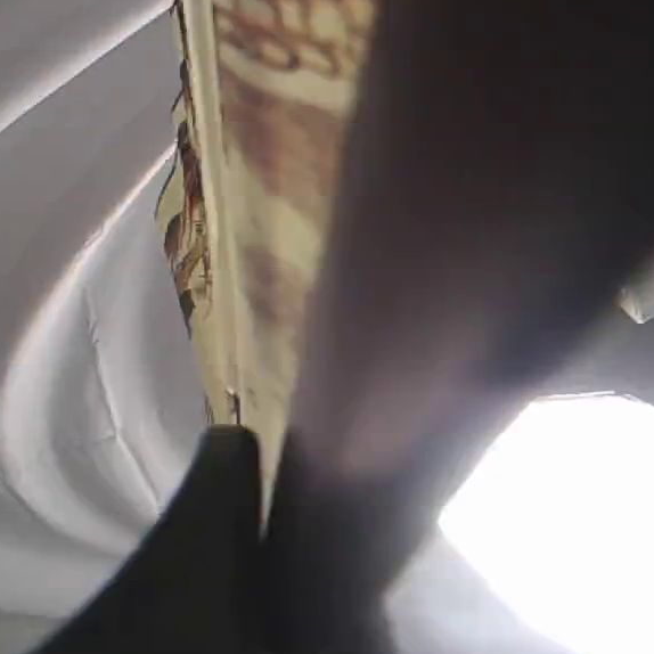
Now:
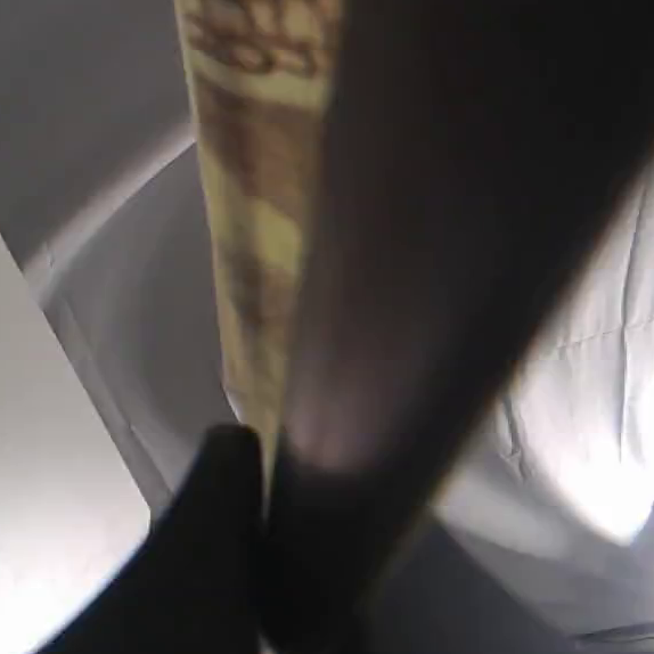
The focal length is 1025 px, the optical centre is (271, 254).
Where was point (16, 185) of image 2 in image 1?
out of view
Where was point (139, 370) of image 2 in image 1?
out of view
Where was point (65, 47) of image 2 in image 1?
out of view
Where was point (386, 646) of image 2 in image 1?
on the gripper
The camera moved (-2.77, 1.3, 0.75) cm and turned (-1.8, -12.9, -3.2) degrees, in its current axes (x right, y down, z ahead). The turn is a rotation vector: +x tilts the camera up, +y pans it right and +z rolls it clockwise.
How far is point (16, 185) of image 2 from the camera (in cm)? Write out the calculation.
Match in image 1: out of view, so can't triangulate
Estimated depth: about 139.8 cm
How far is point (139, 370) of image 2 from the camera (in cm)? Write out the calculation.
Match in image 1: out of view, so can't triangulate
Estimated depth: about 173.6 cm
